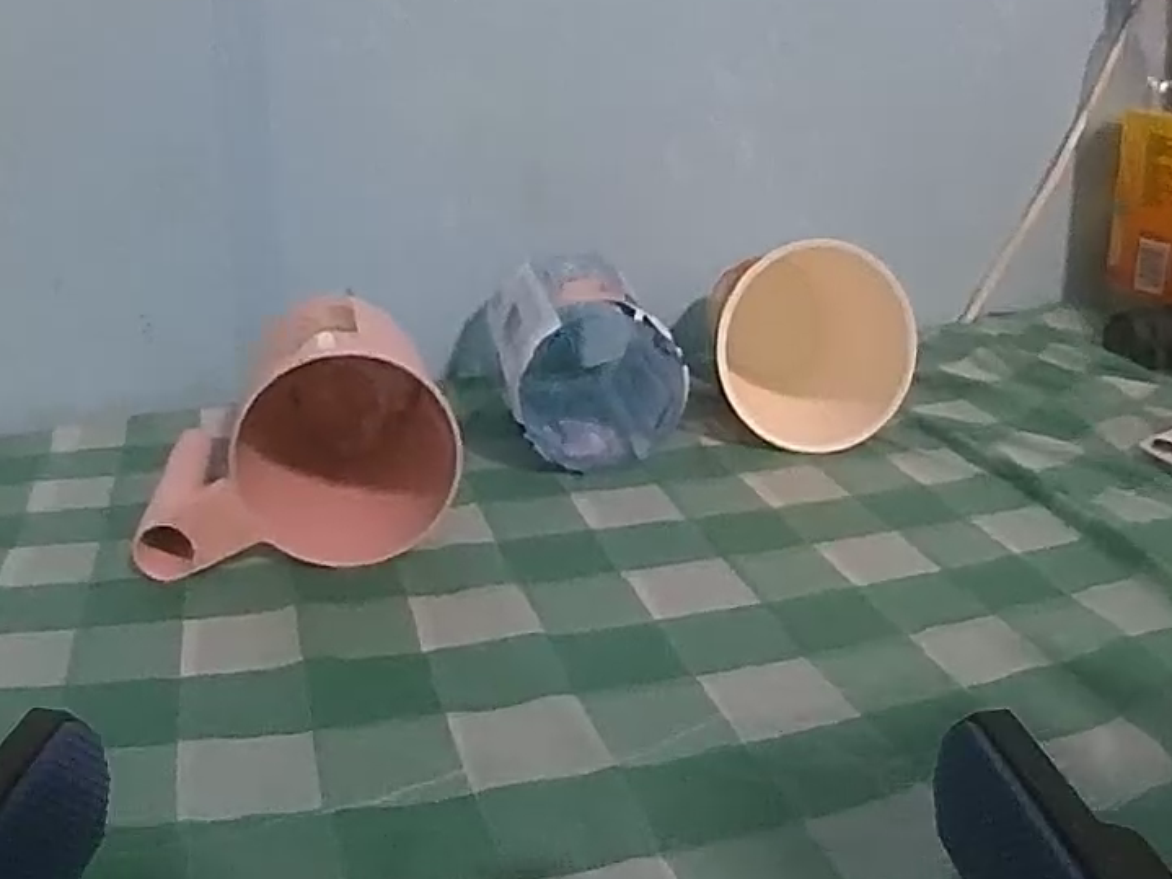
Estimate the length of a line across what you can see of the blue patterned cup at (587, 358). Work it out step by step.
True size ~ 6.5 cm
Edges: (516, 424), (641, 310)
Apparent size = sqrt((641 - 516)**2 + (424 - 310)**2) = 169 px
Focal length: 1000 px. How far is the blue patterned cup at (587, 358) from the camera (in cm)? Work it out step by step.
Depth = focal length * true size / apparent size = 1000 * 6.5 / 169 = 38.5 cm
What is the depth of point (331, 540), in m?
0.332
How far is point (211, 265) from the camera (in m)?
0.440
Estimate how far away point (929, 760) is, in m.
0.227
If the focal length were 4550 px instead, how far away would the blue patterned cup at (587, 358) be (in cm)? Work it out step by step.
Depth = focal length * true size / apparent size = 4550 * 6.5 / 169 = 175.0 cm
